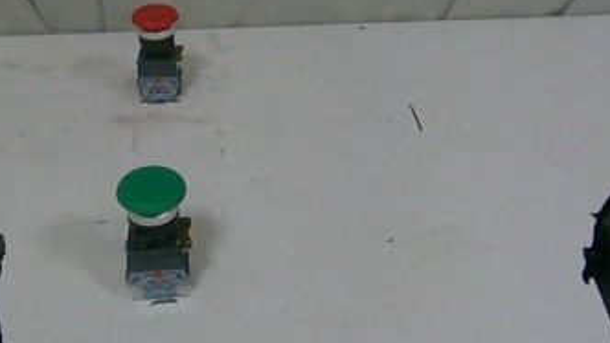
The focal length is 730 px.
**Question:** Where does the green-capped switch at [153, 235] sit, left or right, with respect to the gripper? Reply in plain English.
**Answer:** Confirmed: left.

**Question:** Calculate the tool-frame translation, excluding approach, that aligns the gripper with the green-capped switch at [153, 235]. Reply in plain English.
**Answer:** It's 3.8 centimetres left and 20.6 centimetres down.

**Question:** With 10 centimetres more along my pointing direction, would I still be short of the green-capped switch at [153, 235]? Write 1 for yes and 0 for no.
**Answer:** 1

